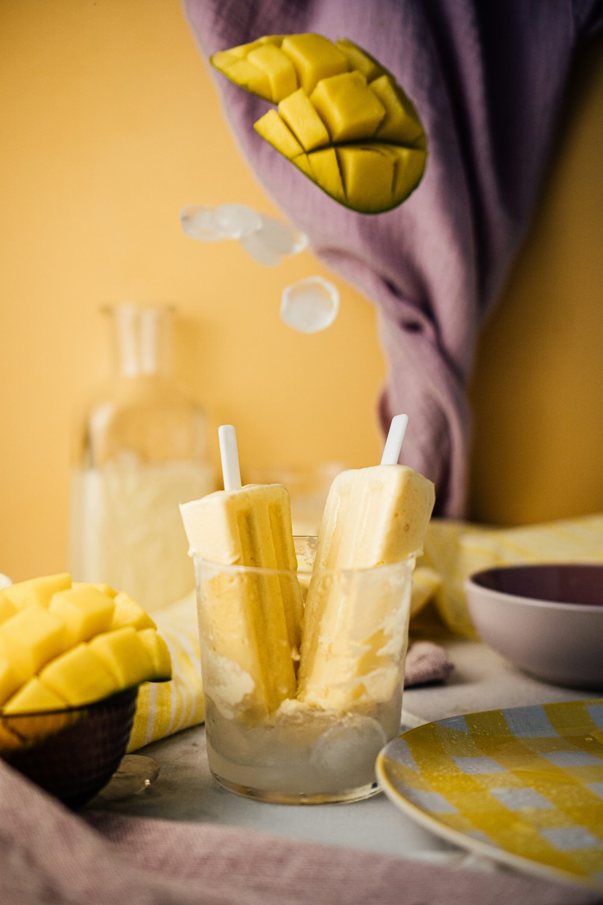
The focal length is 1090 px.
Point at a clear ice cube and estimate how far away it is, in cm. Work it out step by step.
Pixel: (348, 749)
Edges: (319, 771), (380, 724)
Apparent size = √((380 − 319)² + (771 − 724)²) = 77 px
Real size ≈ 2.8 cm
Distance from the camera = focal length × real size ÷ apparent size = 1090 × 2.8 ÷ 77 = 39.6 cm
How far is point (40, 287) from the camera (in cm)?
80.6
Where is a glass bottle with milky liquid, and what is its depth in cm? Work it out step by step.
Pixel: (137, 467)
Edges: (132, 595), (146, 307)
Apparent size = √((146 − 132)² + (595 − 307)²) = 288 px
Real size ≈ 20.6 cm
Distance from the camera = focal length × real size ÷ apparent size = 1090 × 20.6 ÷ 288 = 78.0 cm
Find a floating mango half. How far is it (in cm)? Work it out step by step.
Pixel: (333, 117)
Edges: (242, 44), (414, 187)
Apparent size = √((414 − 242)² + (187 − 44)²) = 224 px
Real size ≈ 9.7 cm
Distance from the camera = focal length × real size ÷ apparent size = 1090 × 9.7 ÷ 224 = 47.2 cm
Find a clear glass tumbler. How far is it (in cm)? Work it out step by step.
Pixel: (325, 671)
Edges: (284, 802), (315, 539)
Apparent size = √((315 − 284)² + (802 − 539)²) = 265 px
Real size ≈ 9.9 cm
Distance from the camera = focal length × real size ÷ apparent size = 1090 × 9.9 ÷ 265 = 40.7 cm
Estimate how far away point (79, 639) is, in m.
0.381
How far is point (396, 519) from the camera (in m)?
0.405
